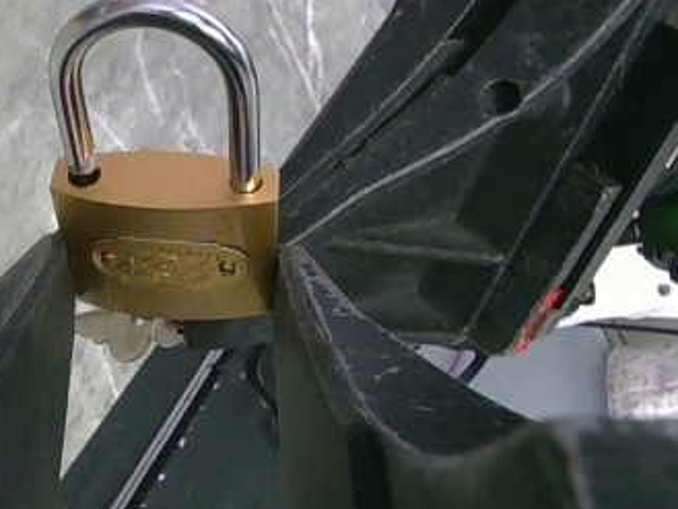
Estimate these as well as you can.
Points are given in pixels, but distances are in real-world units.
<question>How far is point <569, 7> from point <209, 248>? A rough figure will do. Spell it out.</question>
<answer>Nine centimetres.</answer>
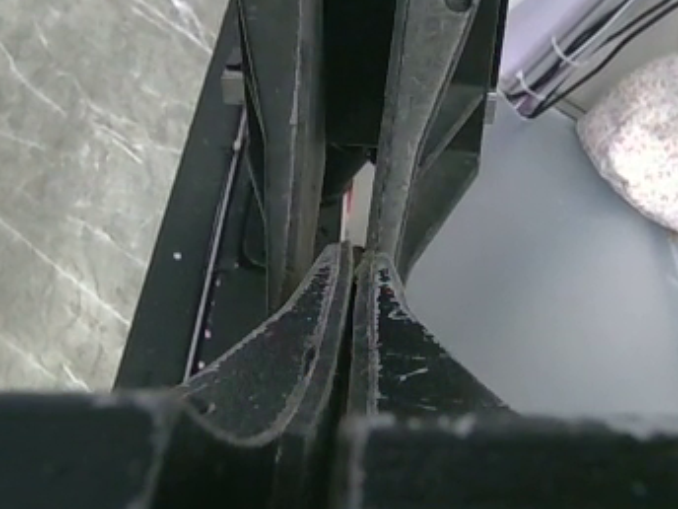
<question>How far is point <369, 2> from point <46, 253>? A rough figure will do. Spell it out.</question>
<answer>Thirty centimetres.</answer>
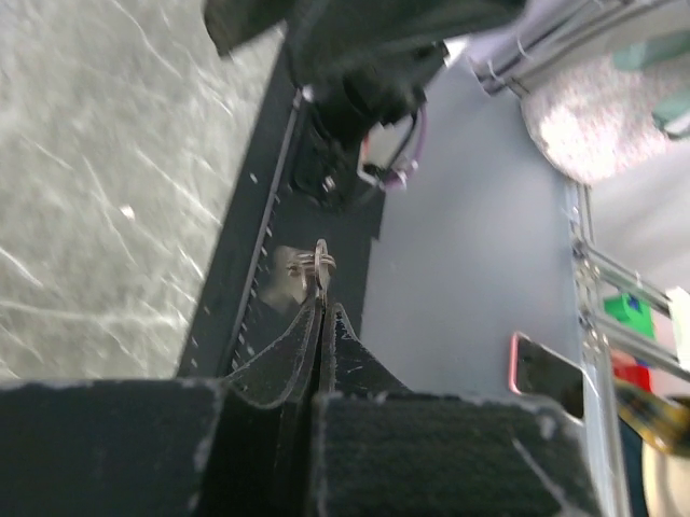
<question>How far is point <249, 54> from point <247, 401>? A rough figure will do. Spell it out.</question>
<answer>Forty-eight centimetres.</answer>
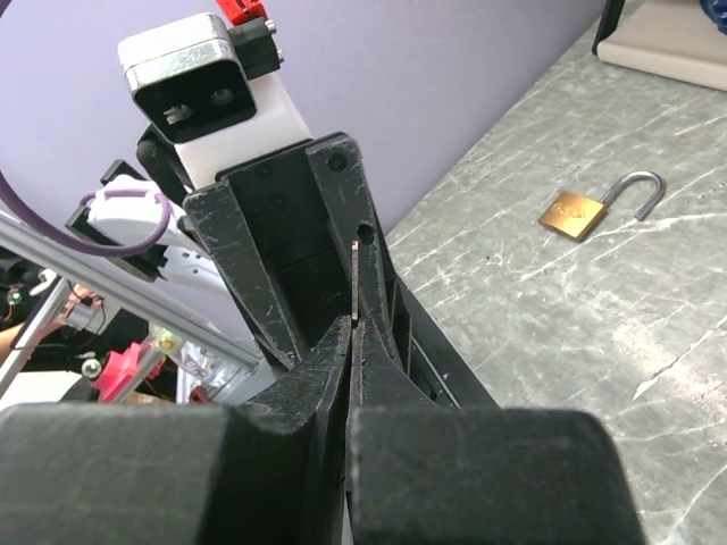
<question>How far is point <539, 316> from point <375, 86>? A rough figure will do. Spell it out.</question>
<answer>Forty-six centimetres.</answer>
